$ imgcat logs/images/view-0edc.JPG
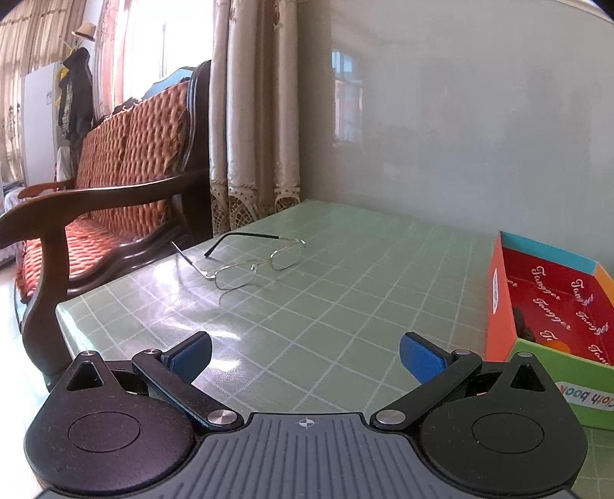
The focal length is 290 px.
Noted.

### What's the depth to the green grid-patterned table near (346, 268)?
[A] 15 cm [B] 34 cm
[B] 34 cm

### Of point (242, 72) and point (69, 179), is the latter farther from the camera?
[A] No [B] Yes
[B] Yes

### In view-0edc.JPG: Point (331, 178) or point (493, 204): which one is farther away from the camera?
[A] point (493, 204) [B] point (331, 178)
[B] point (331, 178)

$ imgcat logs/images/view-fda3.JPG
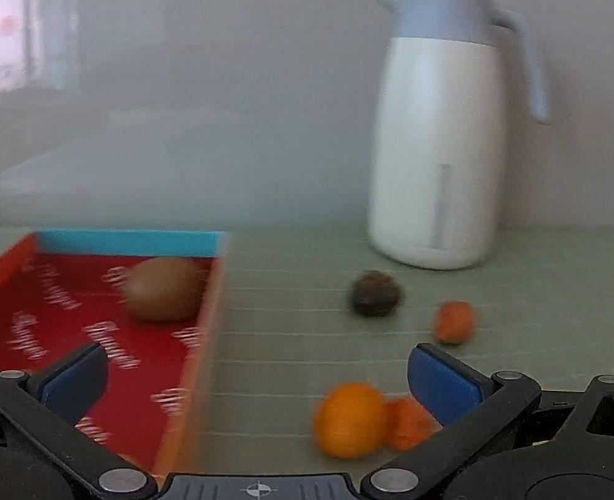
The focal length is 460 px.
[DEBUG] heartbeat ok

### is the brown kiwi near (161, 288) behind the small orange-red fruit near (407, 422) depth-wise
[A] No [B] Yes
[B] Yes

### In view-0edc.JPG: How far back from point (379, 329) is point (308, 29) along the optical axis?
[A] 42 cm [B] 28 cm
[B] 28 cm

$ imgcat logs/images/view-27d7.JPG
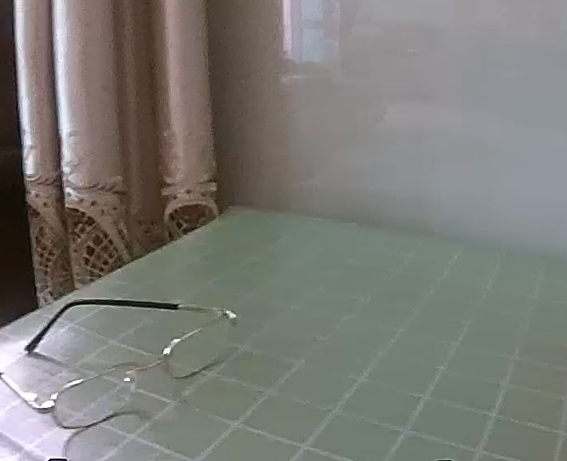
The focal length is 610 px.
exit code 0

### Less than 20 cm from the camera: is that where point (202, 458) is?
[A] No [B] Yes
[A] No

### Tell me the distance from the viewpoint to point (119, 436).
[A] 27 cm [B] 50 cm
[A] 27 cm

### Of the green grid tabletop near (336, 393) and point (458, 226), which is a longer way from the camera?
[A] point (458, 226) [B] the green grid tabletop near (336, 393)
[A] point (458, 226)

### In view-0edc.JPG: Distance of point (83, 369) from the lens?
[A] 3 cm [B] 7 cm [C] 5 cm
[B] 7 cm

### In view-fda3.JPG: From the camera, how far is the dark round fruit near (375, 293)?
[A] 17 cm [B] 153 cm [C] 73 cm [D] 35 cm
[D] 35 cm

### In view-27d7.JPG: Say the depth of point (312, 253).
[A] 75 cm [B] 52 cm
[B] 52 cm

